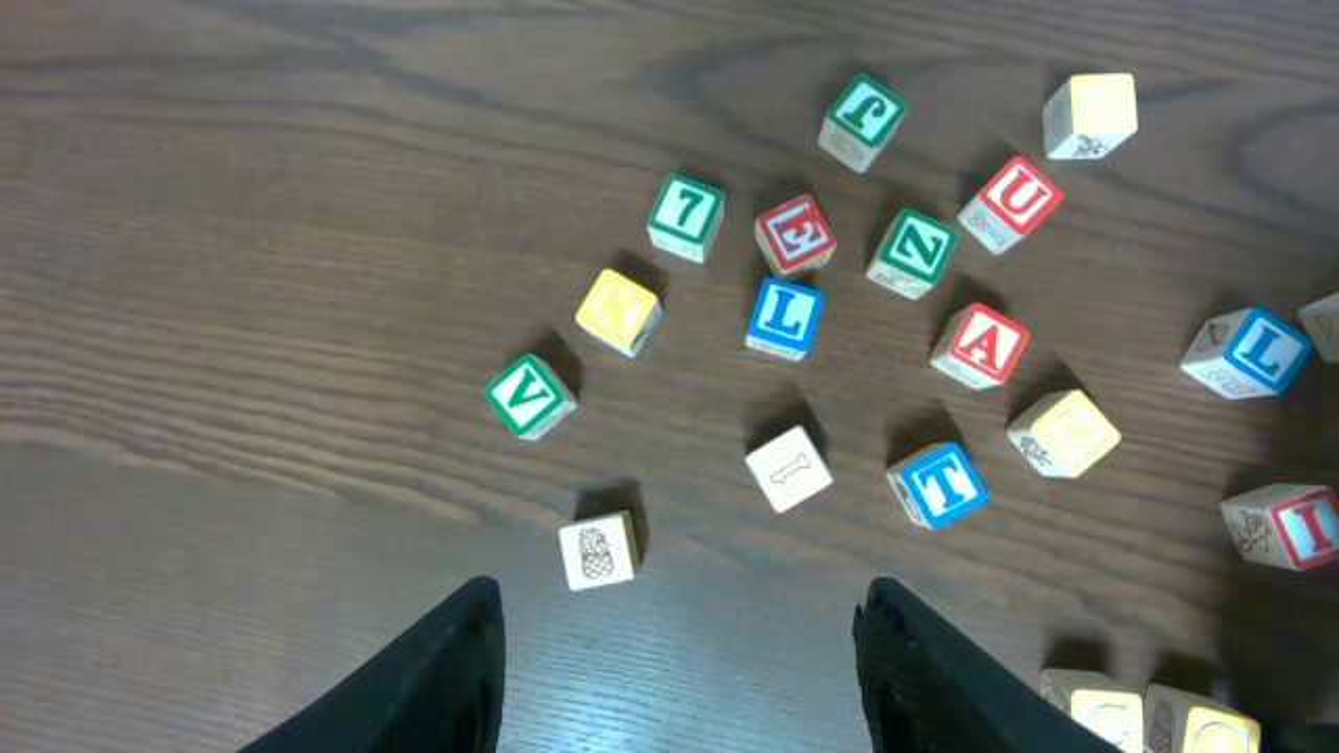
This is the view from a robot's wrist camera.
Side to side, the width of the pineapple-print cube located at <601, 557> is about 1.4 in.
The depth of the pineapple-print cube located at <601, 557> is 12.3 in.
